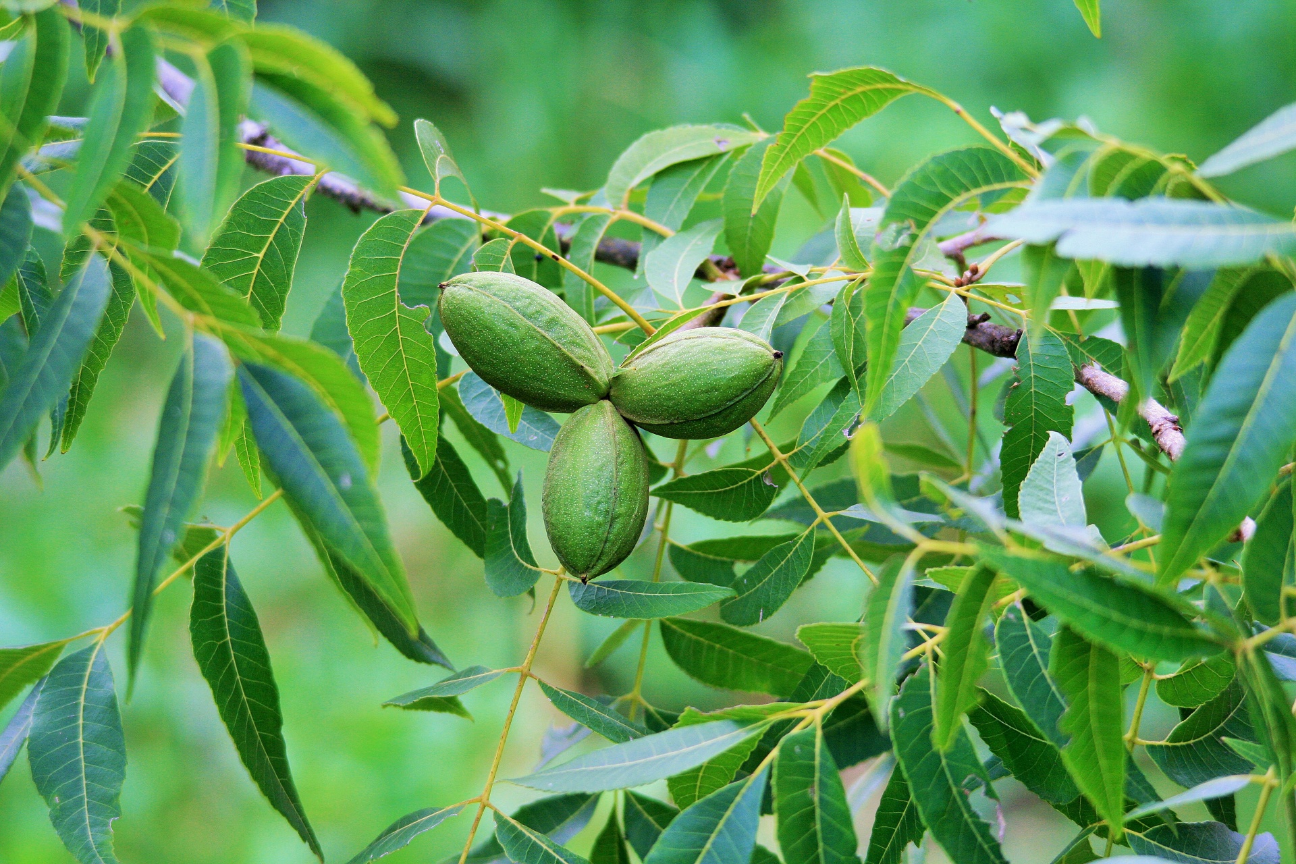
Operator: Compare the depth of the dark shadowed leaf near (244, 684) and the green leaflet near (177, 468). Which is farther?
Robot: Between the dark shadowed leaf near (244, 684) and the green leaflet near (177, 468), the object deeper in the scene is the dark shadowed leaf.
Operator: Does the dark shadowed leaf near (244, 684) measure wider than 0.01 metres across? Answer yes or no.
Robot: yes
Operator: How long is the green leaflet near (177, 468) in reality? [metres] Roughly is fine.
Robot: Lengthwise, the green leaflet near (177, 468) comes in at around 0.08 metres.
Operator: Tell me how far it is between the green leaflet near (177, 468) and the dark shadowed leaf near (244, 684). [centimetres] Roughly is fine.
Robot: The green leaflet near (177, 468) and the dark shadowed leaf near (244, 684) sit about 14 centimetres from each other.
